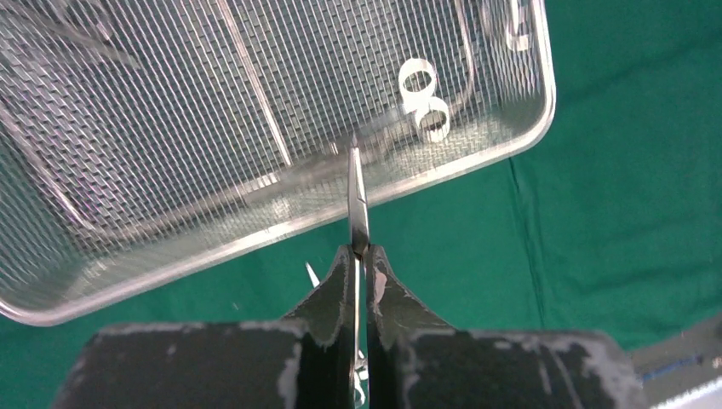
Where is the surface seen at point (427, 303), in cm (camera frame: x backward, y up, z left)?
(-33.4, -8.9, -5.5)

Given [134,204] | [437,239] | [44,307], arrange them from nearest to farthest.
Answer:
[44,307] < [134,204] < [437,239]

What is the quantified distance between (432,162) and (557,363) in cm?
21.3

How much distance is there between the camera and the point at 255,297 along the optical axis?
1.002ft

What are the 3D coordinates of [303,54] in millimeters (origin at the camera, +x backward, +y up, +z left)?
(-250, 103, 43)

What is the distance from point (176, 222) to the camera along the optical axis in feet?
0.901

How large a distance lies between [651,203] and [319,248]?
1.007 feet

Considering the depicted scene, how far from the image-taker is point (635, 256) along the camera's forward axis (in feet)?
1.162

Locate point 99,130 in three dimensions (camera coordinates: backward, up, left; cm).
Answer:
(-24.6, 5.1, 18.1)

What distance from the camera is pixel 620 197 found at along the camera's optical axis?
1.081 feet

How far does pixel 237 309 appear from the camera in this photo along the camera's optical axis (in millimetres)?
307

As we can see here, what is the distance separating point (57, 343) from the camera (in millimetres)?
293

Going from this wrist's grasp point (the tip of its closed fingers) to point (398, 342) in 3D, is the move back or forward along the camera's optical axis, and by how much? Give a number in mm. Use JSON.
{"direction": "back", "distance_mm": 111}

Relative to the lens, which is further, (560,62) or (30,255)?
(560,62)

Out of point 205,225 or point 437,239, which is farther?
point 437,239

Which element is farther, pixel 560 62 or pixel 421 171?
pixel 560 62

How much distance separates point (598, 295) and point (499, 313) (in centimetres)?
10.5

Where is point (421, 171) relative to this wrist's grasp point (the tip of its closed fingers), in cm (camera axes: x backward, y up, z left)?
(-8.0, 4.0, -3.6)

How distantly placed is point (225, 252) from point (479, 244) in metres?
0.210

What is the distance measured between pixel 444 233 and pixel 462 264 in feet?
0.118

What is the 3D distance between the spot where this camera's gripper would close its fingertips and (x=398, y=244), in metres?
0.164

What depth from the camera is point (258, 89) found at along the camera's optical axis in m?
0.253

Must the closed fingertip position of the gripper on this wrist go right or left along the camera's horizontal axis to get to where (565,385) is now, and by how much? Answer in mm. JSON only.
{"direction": "right", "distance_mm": 18}

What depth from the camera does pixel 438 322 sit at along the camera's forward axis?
77 millimetres

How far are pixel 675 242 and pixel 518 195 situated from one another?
18.4 cm

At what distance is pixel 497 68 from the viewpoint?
0.844ft

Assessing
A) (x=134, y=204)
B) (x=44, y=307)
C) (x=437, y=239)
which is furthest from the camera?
(x=437, y=239)
